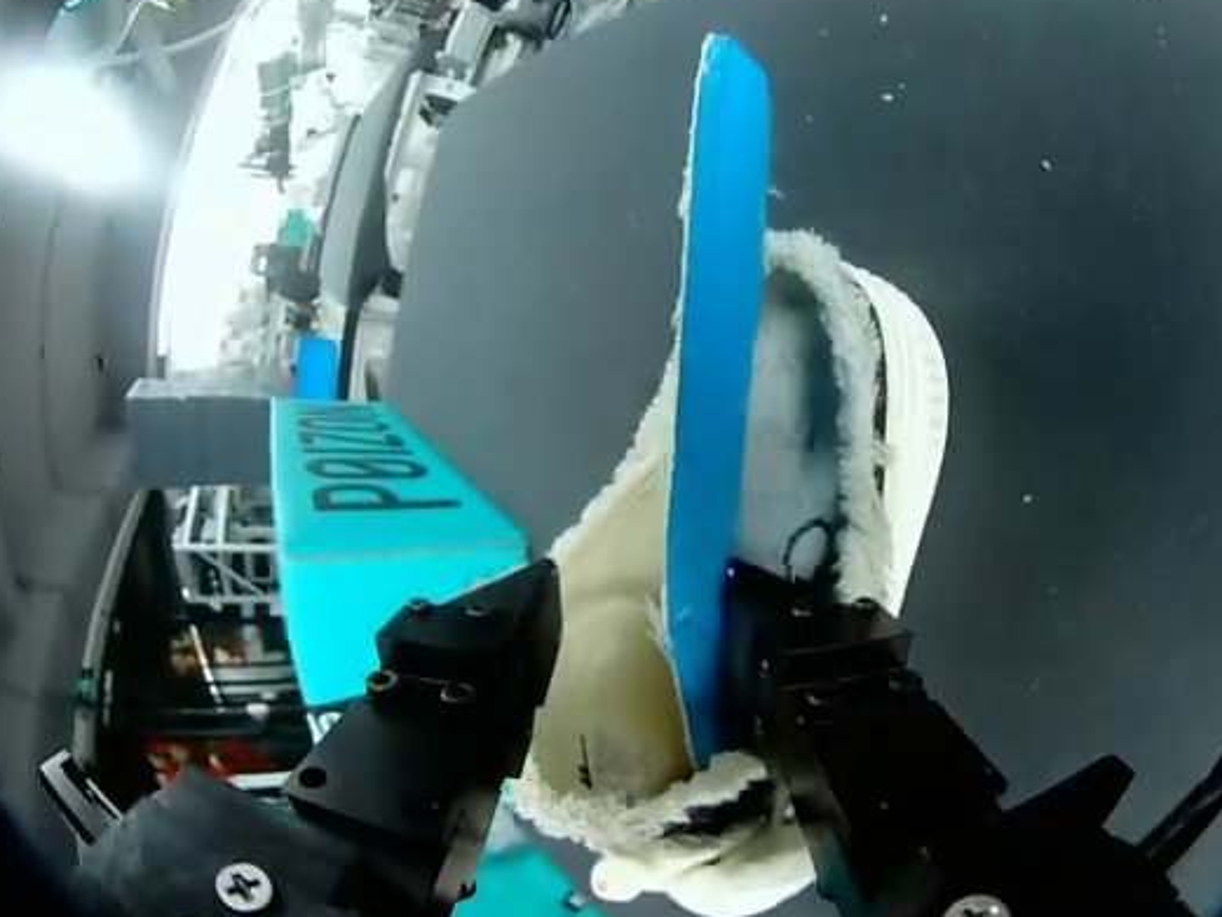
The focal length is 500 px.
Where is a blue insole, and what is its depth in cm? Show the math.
Location: (716, 402)
Edge pixels: (675, 396), (748, 401)
Size in pixels = √((748 - 675)² + (401 - 396)²) = 73 px
Actual size ≈ 1.3 cm
Depth = focal length × actual size / size in pixels = 500 × 1.3 / 73 = 8.9 cm
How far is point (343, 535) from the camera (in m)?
0.234
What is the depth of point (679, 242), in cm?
21.9
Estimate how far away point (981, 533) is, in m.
0.120
